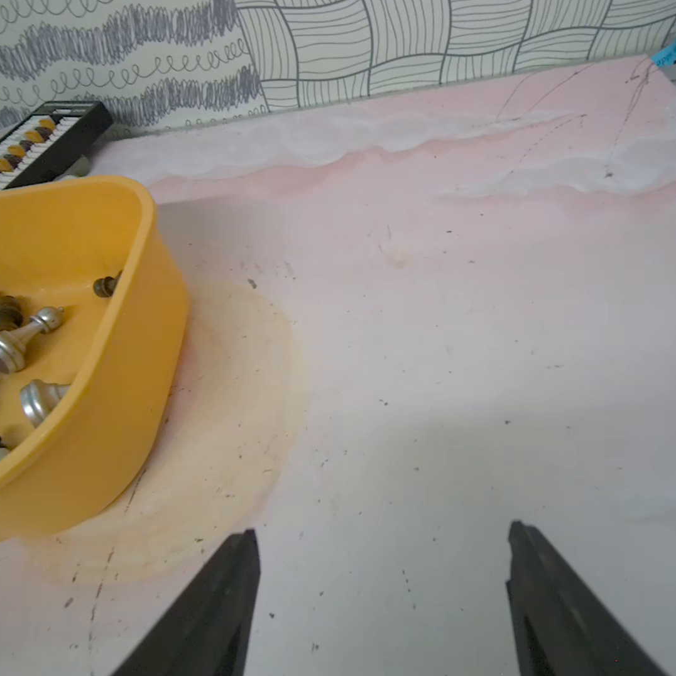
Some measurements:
side-to-side offset of the silver pawn at pixel (0, 347) from fingertips
[A] 20.0 centimeters to the right [B] 20.0 centimeters to the left
Answer: B
What's the range from the camera to the silver pawn at pixel (0, 347)?
[A] 43.7 centimeters [B] 22.2 centimeters
Answer: B
